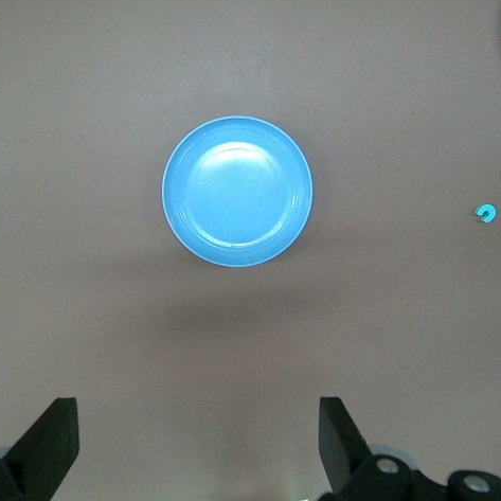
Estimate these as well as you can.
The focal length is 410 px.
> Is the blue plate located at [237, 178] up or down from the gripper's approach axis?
up
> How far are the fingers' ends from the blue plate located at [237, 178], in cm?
42.2
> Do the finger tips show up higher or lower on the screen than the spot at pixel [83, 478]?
higher
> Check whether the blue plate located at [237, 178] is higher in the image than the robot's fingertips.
yes
